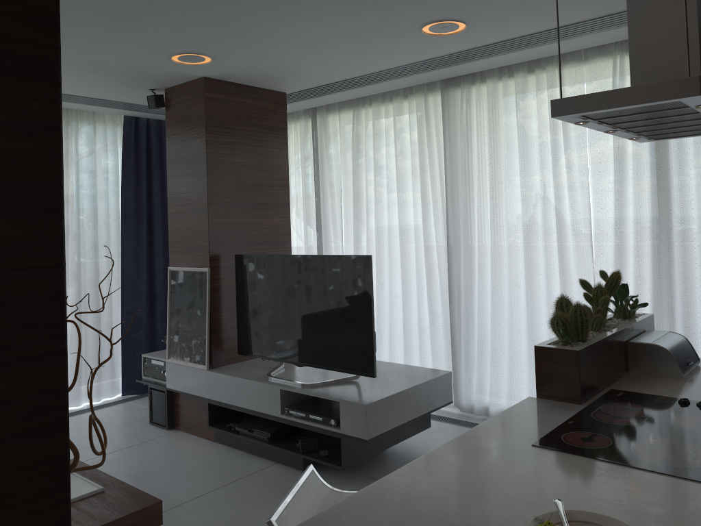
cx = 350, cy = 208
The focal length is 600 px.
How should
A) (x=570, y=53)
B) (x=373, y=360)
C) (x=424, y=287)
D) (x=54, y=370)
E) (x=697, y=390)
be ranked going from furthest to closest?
(x=424, y=287) → (x=570, y=53) → (x=373, y=360) → (x=697, y=390) → (x=54, y=370)

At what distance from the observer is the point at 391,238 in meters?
5.06

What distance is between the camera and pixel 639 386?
2.48m

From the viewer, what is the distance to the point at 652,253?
3741 millimetres

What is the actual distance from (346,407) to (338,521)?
1917 mm

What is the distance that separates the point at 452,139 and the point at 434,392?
1.92 metres

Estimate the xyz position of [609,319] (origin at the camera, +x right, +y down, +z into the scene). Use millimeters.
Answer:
(1187, 506, 2769)

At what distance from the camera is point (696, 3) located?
226 centimetres

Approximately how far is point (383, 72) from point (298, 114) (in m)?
1.70

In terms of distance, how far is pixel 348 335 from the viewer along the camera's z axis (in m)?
3.59

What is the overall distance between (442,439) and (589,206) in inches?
72.4

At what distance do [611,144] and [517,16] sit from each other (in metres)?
1.21

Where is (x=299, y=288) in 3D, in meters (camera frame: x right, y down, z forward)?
(-0.32, 0.51, 3.85)

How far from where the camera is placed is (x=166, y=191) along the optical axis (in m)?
5.84

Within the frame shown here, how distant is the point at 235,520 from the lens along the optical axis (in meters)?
3.05

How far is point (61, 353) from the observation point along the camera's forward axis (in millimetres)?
296

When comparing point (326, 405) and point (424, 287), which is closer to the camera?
point (326, 405)

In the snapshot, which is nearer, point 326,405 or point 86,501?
point 86,501

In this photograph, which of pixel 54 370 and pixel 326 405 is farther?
pixel 326 405

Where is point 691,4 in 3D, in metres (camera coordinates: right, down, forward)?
(1.28, -0.77, 2.28)

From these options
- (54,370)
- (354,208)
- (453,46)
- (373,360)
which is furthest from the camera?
(354,208)

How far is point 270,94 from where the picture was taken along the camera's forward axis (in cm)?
473

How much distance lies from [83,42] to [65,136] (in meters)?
1.98
